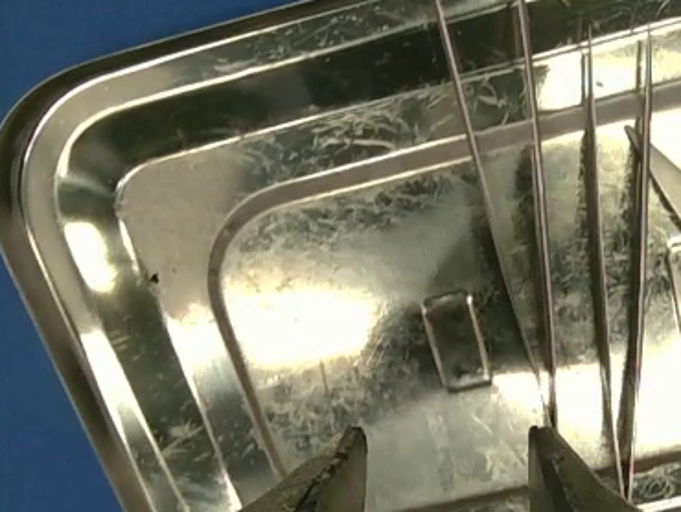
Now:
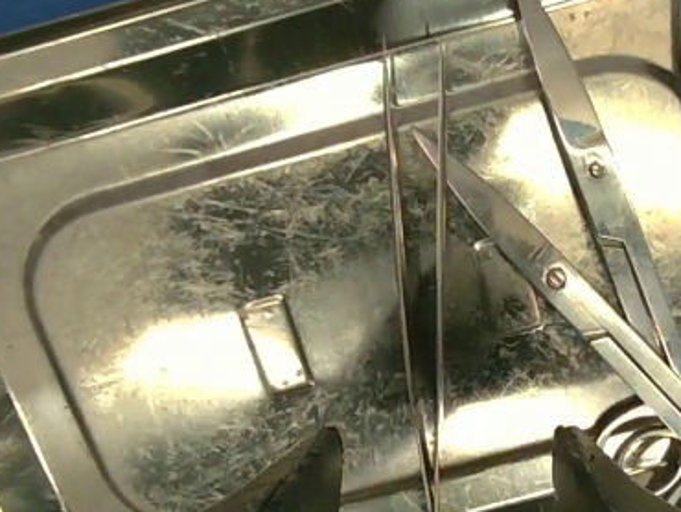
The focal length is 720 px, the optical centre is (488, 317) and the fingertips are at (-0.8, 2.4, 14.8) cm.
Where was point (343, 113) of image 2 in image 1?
[543, 108]
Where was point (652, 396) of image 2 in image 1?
out of view
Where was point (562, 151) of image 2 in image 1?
out of view
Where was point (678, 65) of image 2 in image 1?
out of view
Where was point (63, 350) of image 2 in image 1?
[244, 339]
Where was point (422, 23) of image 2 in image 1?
[636, 15]
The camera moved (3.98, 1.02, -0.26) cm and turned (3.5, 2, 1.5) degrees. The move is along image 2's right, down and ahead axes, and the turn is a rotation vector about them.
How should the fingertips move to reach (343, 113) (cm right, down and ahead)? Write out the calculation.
In image 1: (543, 108)
Lens distortion: small
Corrected for the turn = (543, 108) rotated by (-3.5, -2, -1.5) degrees = (512, 154)
Parallax in x = 512 - 343 = 169 px
Pixels from centre = 512 - 488 = 24 px
Depth = (focal length * move right - pixels from centre * move ahead) / parallax = (720 * 3.98 - 24 * (-0.26)) / 169 = (2865.6 - (-6.24)) / 169 = 2871.84 / 169 = 17.0 cm
Right of the camera = (x - centre x) * depth / focal length = (343 - 488) * 17.0 / 720 = -3.4 cm
Down from the camera = (y - centre y) * depth / focal length = (113 - 317) * 17.0 / 720 = -4.8 cm
From the fingertips = (right, down, depth) - fingertips = (-3.4, -4.8, 17.0) - (-0.8, 2.4, 14.8) = (-2.6, -7.2, 2.2) cm
Would closing now pinch that exact spot? no
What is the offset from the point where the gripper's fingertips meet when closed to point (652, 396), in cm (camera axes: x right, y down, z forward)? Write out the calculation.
In image 1: out of view, so can't triangulate
Depth by eye ≈ 18.0 cm
Right of the camera = (x - centre x) * depth / focal length = (652 - 488) * 18.0 / 720 = 4.1 cm
Down from the camera = (y - centre y) * depth / focal length = (396 - 317) * 18.0 / 720 = 2.0 cm
From the fingertips = (right, down, depth) - fingertips = (4.1, 2.0, 18.0) - (-0.8, 2.4, 14.8) = (4.9, -0.4, 3.2) cm
Would closing now pinch that exact spot? no
